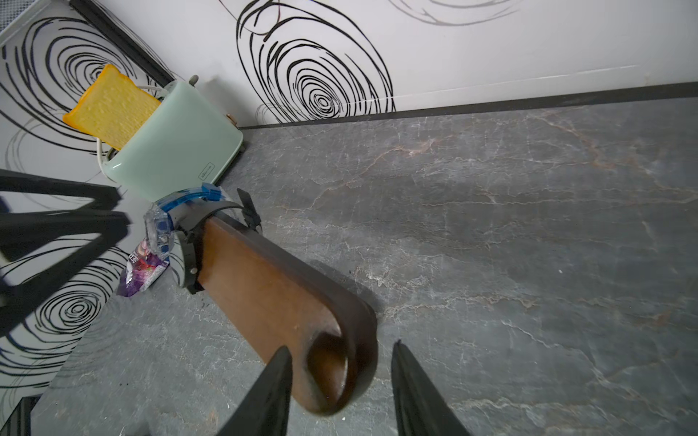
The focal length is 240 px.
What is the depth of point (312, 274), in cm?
11.2
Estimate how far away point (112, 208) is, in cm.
20.4
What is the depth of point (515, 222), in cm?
22.6
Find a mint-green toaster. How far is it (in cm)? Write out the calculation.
Position in the image: (183, 147)
Opposite edges: (140, 195), (213, 106)
Size in pixels = sqrt((213 - 140)^2 + (195 - 106)^2) = 115 px
True size: about 21.8 cm
Distance = focal length * true size / size in pixels = 240 * 21.8 / 115 = 45.5 cm
